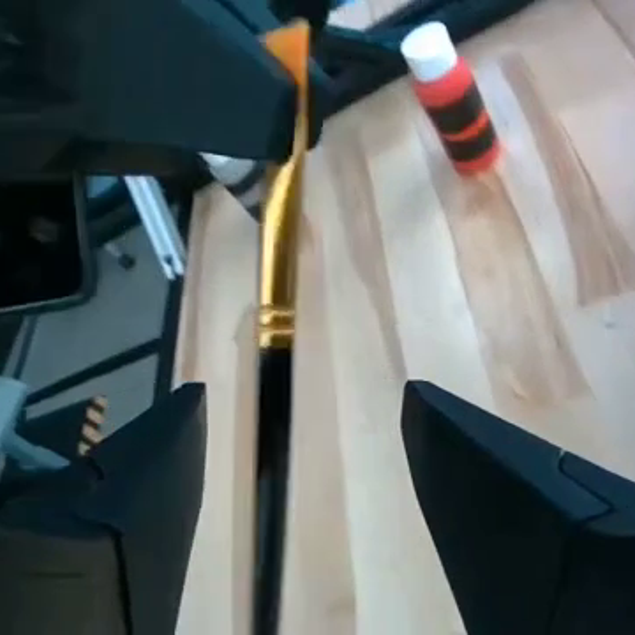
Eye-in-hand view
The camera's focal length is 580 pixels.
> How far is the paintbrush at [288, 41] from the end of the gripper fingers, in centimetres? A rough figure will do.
approx 6 centimetres
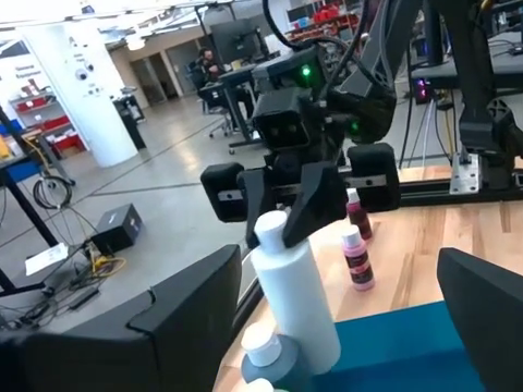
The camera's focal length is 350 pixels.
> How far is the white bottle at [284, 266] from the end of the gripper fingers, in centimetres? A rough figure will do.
approx 17 centimetres
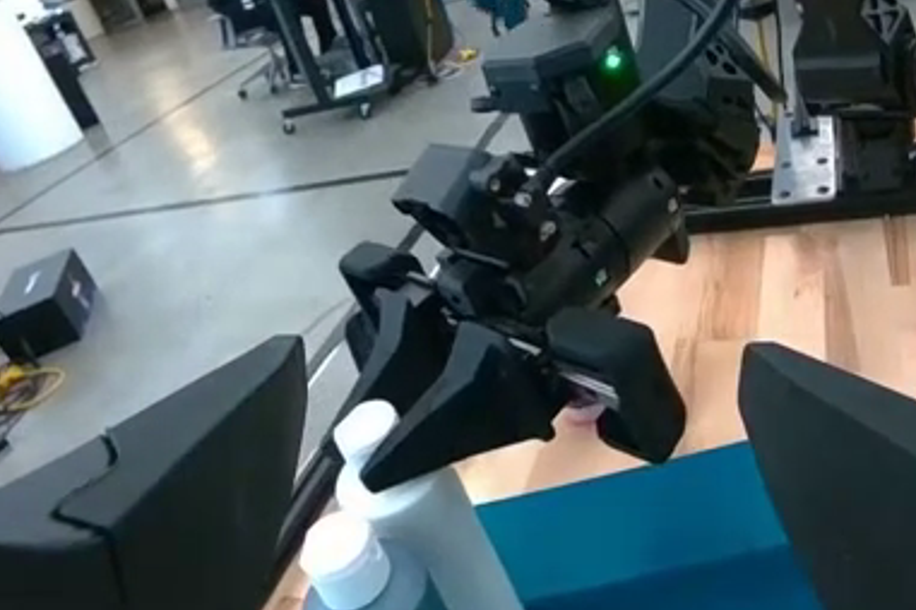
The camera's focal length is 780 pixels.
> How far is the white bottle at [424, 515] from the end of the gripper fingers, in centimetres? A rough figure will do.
approx 23 centimetres
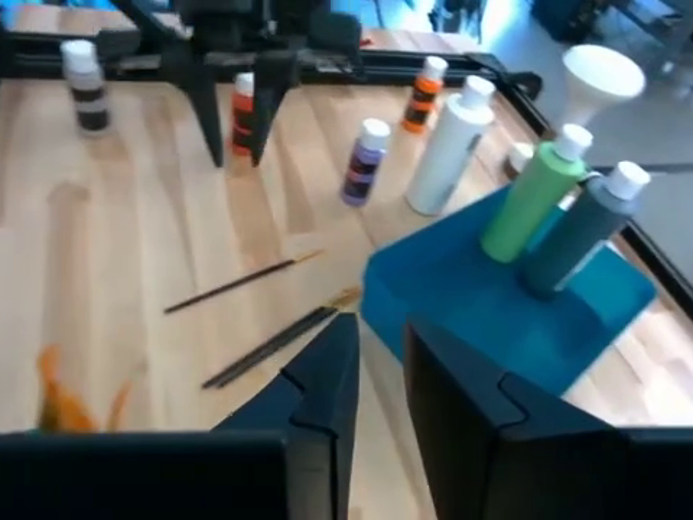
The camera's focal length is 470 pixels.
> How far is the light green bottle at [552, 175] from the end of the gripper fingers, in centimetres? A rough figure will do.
approx 39 centimetres
